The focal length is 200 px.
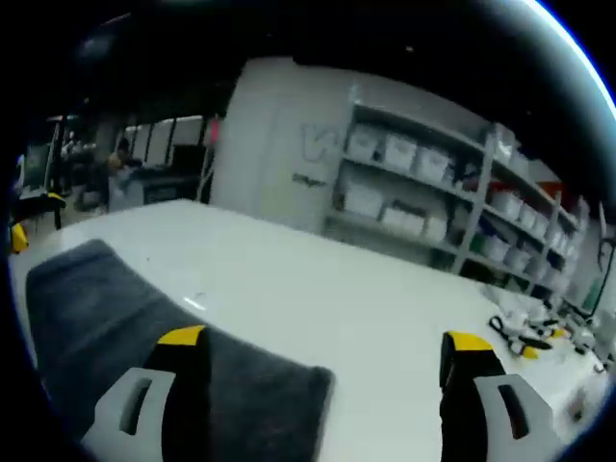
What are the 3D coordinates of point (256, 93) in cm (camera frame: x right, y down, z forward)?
(-87.5, -196.4, 210.1)

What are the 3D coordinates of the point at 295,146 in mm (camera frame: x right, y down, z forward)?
(-340, -1184, 2361)

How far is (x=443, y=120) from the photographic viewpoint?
193.0 centimetres

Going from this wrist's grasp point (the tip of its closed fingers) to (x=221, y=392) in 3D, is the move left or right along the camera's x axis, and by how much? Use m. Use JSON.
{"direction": "left", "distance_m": 0.131}

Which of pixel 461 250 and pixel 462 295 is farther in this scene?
pixel 461 250

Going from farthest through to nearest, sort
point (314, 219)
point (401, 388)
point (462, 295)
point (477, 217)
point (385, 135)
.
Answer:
point (314, 219) → point (385, 135) → point (477, 217) → point (462, 295) → point (401, 388)

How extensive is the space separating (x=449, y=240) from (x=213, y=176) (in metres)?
3.299

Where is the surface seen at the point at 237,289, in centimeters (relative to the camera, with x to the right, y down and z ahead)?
(-17.5, 10.0, 38.8)

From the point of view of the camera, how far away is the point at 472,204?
2135mm

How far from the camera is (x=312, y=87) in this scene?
208.0 cm

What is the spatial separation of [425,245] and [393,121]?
1.551 m

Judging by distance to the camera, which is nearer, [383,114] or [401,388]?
[401,388]

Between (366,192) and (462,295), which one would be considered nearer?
(462,295)

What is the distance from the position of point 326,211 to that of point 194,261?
5.211ft

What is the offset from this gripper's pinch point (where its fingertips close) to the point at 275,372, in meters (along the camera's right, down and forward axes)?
(-0.074, 0.121, 0.102)

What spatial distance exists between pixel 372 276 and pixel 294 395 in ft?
1.515

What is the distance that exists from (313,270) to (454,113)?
9.174 feet

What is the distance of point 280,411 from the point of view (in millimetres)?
172

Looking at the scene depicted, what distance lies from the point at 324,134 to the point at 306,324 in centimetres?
242.8

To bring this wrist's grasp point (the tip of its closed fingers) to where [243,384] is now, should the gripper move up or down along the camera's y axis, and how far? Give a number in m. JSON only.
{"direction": "down", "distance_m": 0.124}

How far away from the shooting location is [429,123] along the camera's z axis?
1484 mm

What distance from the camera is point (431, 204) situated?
2.270 m

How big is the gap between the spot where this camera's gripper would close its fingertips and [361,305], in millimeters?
341

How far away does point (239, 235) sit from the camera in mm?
666

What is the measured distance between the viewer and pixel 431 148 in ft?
6.735

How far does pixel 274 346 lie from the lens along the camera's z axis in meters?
0.277

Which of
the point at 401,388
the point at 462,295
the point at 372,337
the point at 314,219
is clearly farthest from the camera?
the point at 314,219
